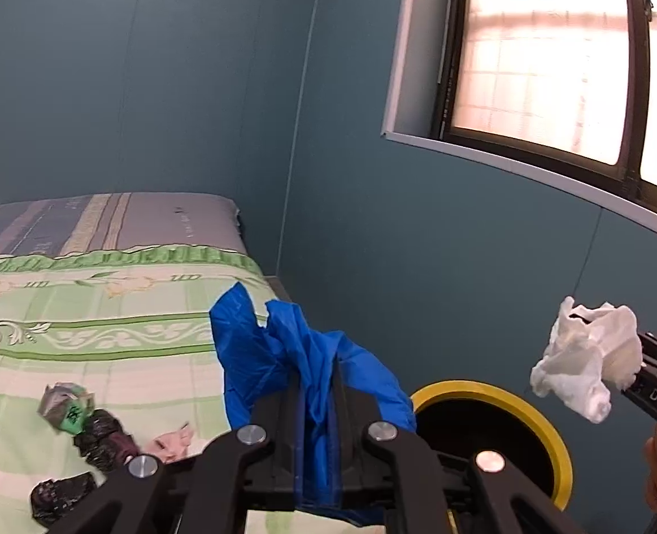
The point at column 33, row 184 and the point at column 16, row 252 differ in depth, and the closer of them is the point at column 16, row 252.
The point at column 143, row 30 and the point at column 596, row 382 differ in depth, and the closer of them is the point at column 596, row 382.
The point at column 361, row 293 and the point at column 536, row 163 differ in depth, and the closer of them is the point at column 536, row 163.
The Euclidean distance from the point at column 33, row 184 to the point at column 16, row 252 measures 759 mm.
